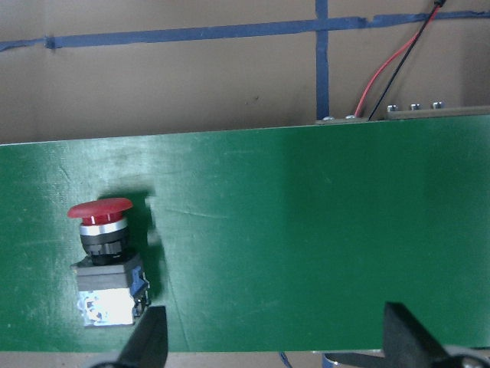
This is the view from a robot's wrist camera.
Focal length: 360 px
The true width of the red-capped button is 1.7 centimeters.
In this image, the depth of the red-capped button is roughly 22.7 centimeters.
